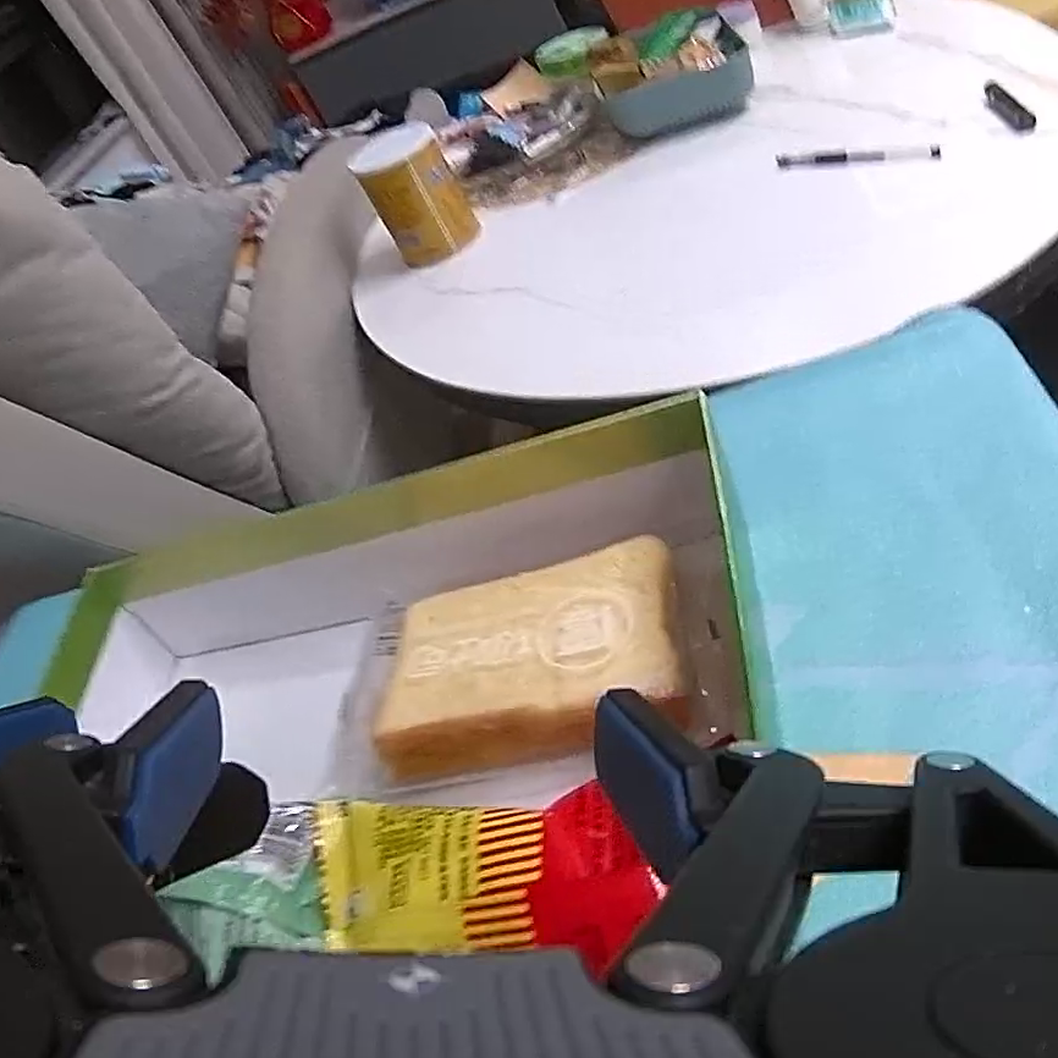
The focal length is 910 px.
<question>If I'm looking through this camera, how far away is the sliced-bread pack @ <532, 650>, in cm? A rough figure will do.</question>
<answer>29</answer>
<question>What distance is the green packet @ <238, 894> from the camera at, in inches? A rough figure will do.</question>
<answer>10</answer>
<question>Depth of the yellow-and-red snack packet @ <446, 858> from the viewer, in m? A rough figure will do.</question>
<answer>0.24</answer>
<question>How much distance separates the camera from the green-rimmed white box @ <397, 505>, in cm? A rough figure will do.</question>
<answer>33</answer>
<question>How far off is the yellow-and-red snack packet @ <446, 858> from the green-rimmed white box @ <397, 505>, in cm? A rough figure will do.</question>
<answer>14</answer>
